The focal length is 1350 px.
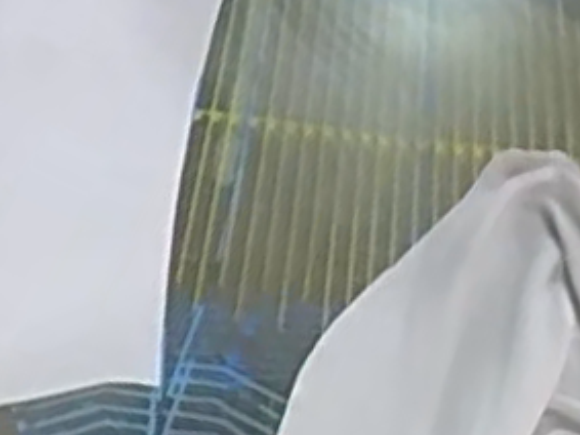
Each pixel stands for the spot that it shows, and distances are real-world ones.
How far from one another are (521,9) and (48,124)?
30.7 centimetres

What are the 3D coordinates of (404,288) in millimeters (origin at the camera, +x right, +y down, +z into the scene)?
(55, 34, 656)

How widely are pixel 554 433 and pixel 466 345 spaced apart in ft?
0.190

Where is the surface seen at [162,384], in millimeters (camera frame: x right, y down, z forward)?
(-56, 74, 598)

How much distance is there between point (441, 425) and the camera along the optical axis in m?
0.593

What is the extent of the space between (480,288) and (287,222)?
102 millimetres

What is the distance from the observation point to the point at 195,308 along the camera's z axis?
2.058 feet

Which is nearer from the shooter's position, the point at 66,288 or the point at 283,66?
the point at 66,288

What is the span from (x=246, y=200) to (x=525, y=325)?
156 mm

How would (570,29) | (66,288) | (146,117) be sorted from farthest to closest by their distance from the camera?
(570,29) → (146,117) → (66,288)

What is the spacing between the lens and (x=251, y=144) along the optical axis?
2.371 feet

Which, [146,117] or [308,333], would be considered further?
[146,117]

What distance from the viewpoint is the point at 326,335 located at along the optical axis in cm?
62.6

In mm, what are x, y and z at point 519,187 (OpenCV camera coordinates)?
(118, -15, 703)

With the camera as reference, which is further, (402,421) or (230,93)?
(230,93)

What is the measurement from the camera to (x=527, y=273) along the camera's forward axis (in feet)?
2.179

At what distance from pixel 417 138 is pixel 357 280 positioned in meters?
0.108

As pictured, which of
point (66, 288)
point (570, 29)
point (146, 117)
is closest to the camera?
point (66, 288)

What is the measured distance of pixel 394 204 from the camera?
696 millimetres

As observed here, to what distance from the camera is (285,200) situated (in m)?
0.697

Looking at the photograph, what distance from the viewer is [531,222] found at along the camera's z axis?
0.690m

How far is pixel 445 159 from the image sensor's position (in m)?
0.722

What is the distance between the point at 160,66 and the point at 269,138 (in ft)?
0.281
